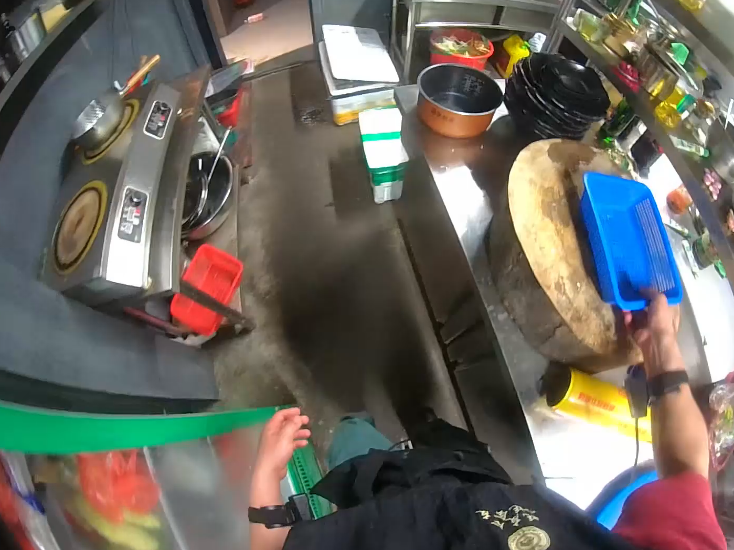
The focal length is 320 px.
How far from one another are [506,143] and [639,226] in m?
0.462

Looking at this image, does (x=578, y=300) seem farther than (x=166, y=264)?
No

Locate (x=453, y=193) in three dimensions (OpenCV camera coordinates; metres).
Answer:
(0.205, -0.196, 0.738)

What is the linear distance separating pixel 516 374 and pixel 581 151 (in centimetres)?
53.1

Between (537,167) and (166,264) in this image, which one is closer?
(537,167)

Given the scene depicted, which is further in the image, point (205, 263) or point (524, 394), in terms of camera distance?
point (205, 263)

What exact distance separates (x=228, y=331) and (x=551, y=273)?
146.9 centimetres

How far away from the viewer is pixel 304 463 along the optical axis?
1.055 m

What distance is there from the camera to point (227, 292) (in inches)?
53.82

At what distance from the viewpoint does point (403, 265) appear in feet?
5.099

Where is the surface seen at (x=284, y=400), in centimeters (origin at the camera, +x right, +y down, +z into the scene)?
(-40.6, 59.1, 142.1)

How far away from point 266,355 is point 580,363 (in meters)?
1.359

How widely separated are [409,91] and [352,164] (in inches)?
36.72

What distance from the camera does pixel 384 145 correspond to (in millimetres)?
1462

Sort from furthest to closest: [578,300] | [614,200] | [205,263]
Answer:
[205,263] > [614,200] > [578,300]

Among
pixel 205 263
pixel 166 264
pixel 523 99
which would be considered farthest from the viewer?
pixel 205 263

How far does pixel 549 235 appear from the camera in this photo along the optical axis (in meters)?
0.508

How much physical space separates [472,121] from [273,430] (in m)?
0.825

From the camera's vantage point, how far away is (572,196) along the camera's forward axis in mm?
541

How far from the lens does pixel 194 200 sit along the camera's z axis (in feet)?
4.503

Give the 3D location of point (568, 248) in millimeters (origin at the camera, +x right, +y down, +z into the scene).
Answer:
(361, -46, 500)

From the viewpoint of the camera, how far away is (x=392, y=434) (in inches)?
50.00

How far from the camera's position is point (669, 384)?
28.3 centimetres
